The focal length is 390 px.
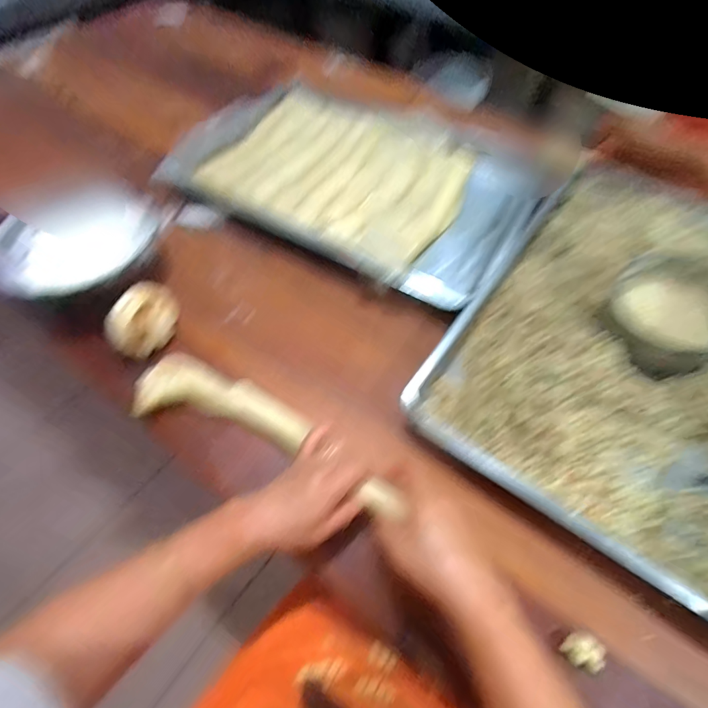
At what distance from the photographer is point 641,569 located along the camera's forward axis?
380 millimetres

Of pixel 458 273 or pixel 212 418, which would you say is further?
pixel 458 273

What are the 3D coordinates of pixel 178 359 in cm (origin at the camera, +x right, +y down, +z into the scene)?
(-22.9, 0.7, 50.6)

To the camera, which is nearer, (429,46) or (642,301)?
(642,301)

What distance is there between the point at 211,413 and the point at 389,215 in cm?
42.9

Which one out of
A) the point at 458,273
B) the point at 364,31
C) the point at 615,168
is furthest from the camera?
the point at 364,31

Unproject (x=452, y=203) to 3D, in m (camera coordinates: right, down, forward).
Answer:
(0.176, -0.270, 0.694)

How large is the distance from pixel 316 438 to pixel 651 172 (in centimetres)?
75.4

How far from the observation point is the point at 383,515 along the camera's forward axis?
392mm

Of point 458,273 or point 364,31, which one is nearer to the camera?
point 458,273

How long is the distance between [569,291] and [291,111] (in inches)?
26.71

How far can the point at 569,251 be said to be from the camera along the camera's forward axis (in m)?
0.566

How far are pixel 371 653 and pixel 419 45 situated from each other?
188.5cm

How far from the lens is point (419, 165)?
2.353 feet

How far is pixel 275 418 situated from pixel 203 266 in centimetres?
31.6

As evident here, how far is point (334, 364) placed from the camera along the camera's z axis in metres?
0.544

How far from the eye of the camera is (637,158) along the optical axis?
0.706m

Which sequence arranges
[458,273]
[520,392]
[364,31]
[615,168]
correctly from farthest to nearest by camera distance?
[364,31] → [615,168] → [458,273] → [520,392]

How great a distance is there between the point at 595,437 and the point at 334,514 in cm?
32.1

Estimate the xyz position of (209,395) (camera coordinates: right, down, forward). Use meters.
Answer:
(-0.186, 0.053, 0.497)

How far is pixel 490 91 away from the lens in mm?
1541

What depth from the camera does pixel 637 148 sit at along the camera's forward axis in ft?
2.323

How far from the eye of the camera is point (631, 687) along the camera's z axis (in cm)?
36.7
